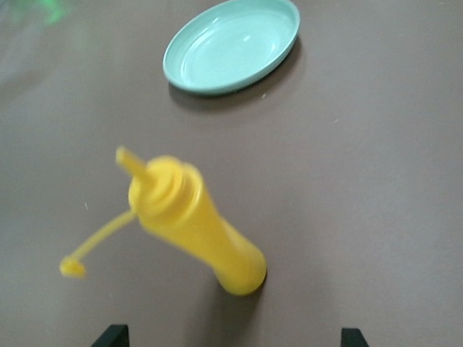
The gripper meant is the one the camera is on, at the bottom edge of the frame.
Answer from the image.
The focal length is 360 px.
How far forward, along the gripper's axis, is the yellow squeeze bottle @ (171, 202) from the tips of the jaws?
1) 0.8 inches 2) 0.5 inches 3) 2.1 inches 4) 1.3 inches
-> 3) 2.1 inches
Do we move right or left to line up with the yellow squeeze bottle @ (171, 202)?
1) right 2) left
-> 2) left
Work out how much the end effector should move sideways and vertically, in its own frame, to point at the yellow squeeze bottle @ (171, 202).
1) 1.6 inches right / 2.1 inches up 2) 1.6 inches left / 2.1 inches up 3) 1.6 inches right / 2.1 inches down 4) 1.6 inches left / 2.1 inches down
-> 2) 1.6 inches left / 2.1 inches up
